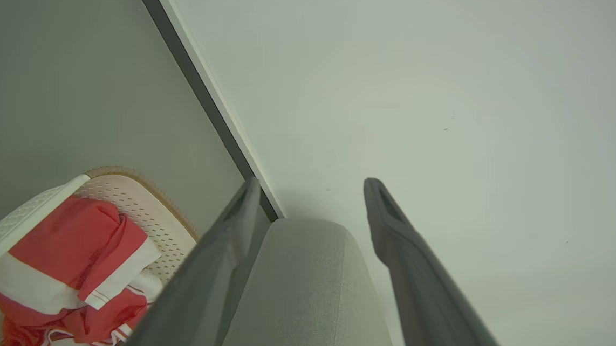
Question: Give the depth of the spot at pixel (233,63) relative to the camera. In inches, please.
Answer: Around 23.5 inches.

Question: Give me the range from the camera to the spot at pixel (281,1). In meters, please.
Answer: Close to 0.512 meters.

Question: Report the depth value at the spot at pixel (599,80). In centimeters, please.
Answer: Roughly 48.1 centimeters from the viewpoint.

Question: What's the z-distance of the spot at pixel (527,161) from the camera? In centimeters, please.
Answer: I'd say 55.5 centimeters.

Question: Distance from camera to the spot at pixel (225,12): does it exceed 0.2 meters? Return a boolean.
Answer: true

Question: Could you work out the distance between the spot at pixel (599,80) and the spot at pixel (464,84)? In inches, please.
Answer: 9.9 inches

